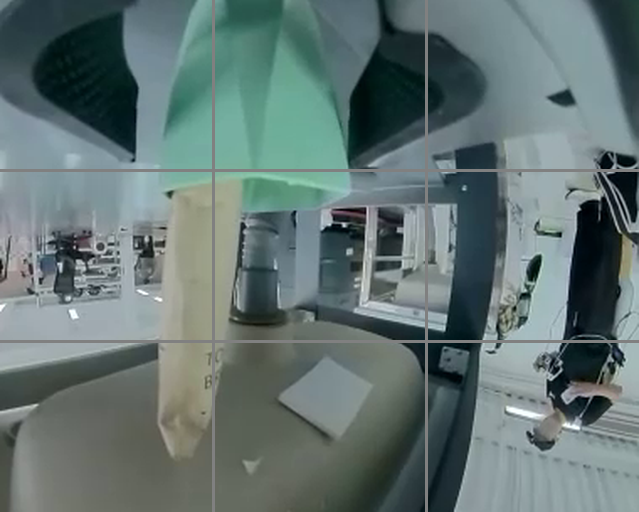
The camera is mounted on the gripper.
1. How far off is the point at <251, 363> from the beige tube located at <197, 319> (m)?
0.136 metres
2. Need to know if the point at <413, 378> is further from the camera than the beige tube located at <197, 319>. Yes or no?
yes
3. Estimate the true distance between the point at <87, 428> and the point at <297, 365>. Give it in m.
0.176 metres
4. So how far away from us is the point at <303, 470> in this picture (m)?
0.124 metres
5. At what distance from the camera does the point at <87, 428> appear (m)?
0.096 metres
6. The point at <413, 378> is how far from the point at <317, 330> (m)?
0.135 metres
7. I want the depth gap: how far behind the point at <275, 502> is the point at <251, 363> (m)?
0.101 metres
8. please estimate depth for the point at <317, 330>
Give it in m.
0.344 metres
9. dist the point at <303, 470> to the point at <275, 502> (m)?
0.027 metres
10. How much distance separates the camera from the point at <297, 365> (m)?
0.217 metres
